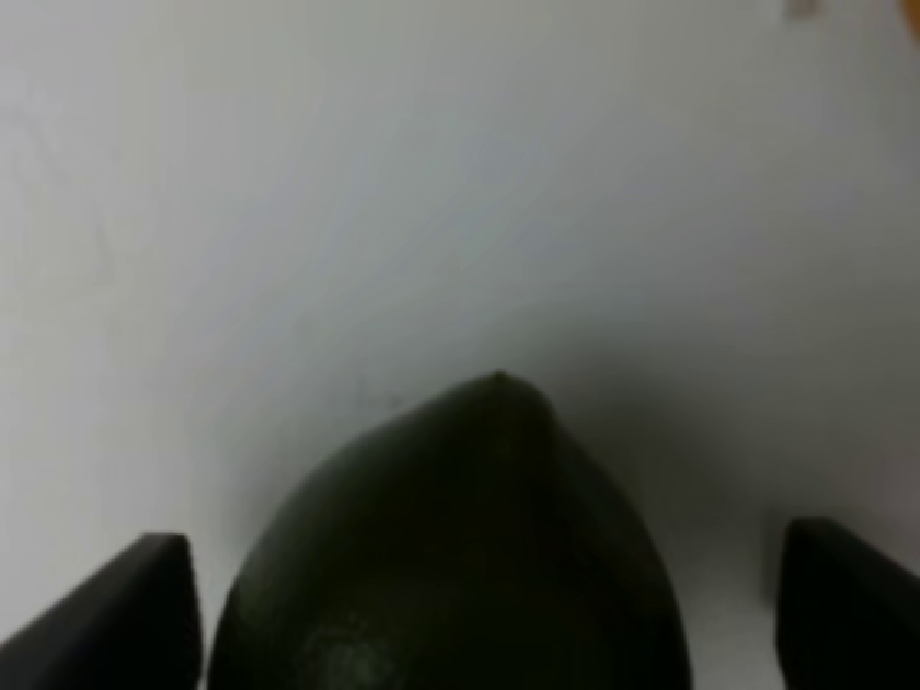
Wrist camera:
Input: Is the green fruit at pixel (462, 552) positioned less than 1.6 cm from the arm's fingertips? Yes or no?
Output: No.
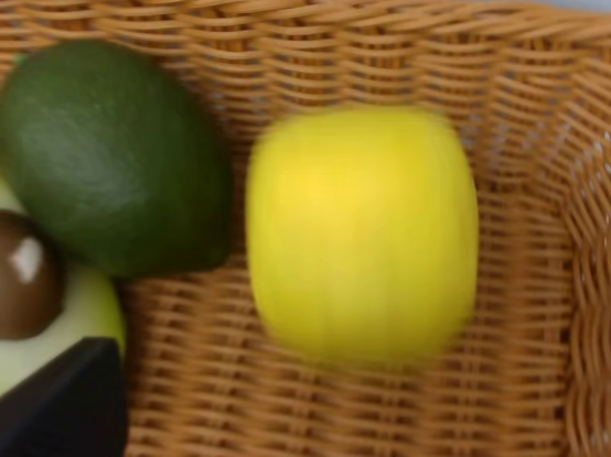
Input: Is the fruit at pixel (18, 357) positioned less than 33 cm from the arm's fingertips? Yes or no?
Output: Yes.
